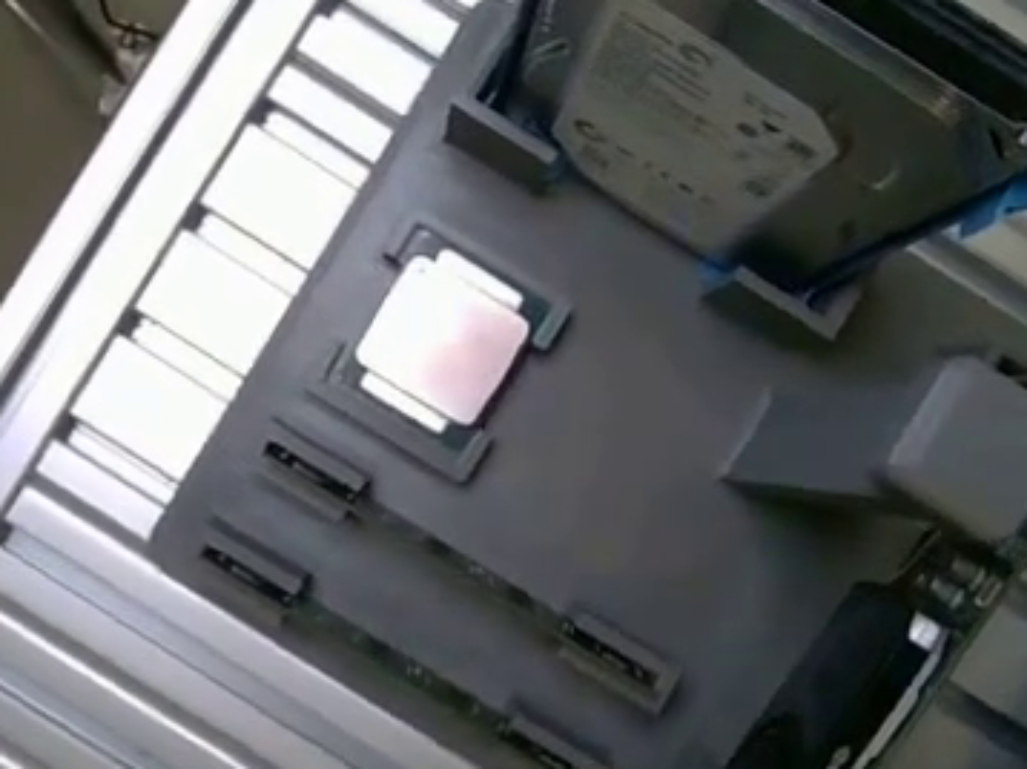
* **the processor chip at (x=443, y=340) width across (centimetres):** 4
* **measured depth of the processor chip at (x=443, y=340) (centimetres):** 34
